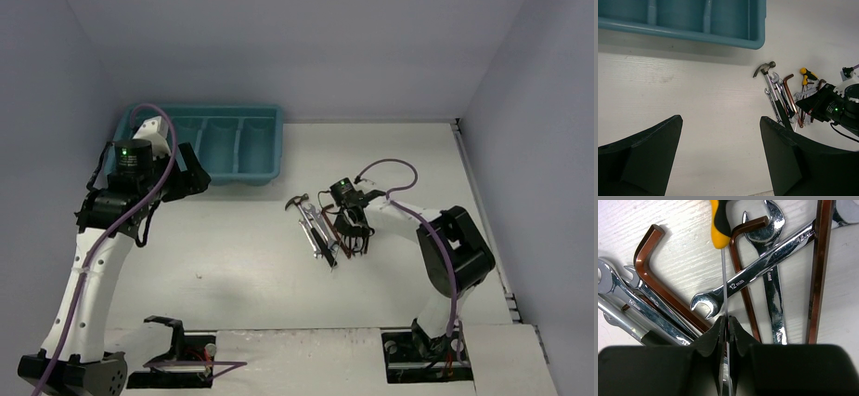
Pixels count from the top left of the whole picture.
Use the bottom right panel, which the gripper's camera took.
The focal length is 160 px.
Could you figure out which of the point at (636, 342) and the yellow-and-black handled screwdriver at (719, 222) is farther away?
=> The point at (636, 342)
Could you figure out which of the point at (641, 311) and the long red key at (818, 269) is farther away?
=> The point at (641, 311)
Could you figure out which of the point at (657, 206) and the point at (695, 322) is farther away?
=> The point at (695, 322)
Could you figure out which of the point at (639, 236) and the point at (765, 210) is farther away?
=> The point at (639, 236)
